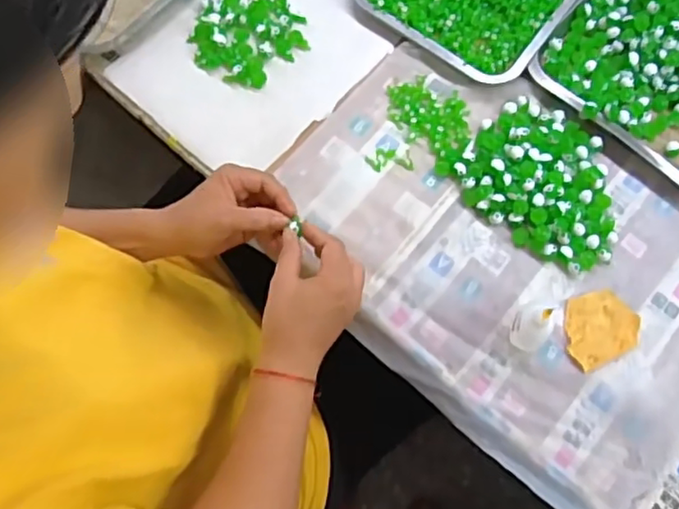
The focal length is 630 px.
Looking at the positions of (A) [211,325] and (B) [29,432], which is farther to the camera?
(A) [211,325]

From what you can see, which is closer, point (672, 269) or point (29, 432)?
point (29, 432)

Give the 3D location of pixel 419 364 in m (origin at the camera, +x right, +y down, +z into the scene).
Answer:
(0.076, 0.099, 0.572)

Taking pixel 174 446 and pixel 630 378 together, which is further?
pixel 630 378

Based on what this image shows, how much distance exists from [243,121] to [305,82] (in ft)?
0.244

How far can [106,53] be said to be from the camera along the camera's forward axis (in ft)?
2.281

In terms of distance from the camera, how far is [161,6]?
683 millimetres

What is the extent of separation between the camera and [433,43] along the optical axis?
62.9 centimetres

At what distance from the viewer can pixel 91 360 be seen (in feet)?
1.423

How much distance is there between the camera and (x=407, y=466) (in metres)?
1.198

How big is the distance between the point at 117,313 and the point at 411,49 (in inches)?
14.60

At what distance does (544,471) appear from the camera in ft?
1.764

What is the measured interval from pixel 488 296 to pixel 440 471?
2.293 ft

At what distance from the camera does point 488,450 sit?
554mm

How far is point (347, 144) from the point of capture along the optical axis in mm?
638

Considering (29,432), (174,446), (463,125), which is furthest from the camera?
(463,125)

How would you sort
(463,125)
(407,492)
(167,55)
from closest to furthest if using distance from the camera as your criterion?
1. (463,125)
2. (167,55)
3. (407,492)

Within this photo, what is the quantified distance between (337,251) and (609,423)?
11.23 inches

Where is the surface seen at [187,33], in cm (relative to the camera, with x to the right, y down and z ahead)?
(-15.3, -23.3, 68.9)

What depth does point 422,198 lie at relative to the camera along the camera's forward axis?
610mm

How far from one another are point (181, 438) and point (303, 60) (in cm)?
38.8

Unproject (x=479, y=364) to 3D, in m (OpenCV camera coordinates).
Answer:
(0.130, 0.101, 0.568)

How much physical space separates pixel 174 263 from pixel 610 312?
17.77 inches
